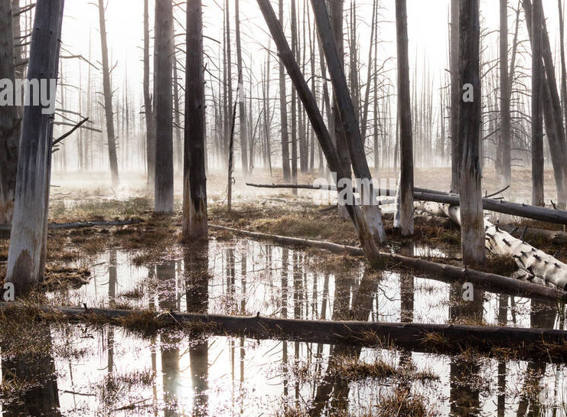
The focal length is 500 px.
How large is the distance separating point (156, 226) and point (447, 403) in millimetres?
10565

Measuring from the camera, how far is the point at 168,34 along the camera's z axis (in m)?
13.8

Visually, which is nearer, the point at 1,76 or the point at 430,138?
the point at 1,76

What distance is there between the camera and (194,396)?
3.62 meters

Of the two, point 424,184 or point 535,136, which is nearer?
point 535,136

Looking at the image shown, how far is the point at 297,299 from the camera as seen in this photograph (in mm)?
6371

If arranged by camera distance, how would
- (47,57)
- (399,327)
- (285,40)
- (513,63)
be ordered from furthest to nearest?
(513,63) > (285,40) > (47,57) > (399,327)

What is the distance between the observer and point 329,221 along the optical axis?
43.9 ft

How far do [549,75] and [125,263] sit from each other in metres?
11.8

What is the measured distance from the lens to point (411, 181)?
32.7 feet

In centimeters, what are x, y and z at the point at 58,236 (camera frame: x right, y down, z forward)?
(-488, 63, 1178)

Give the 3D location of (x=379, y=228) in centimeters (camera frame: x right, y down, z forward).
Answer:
(188, 39, 952)

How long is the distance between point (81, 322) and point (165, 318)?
937 millimetres

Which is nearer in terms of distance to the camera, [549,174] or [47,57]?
[47,57]

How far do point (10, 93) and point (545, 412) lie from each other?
11592 millimetres

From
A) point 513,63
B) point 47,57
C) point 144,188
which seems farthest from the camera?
point 144,188

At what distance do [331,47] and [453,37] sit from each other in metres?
14.3

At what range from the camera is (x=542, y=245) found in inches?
345

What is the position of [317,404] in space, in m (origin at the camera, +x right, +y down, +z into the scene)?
(0.24, 1.35, 3.36)

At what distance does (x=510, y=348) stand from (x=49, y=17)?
649cm

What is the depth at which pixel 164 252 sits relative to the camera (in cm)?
986

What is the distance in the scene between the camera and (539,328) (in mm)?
4137

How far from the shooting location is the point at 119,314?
17.8ft
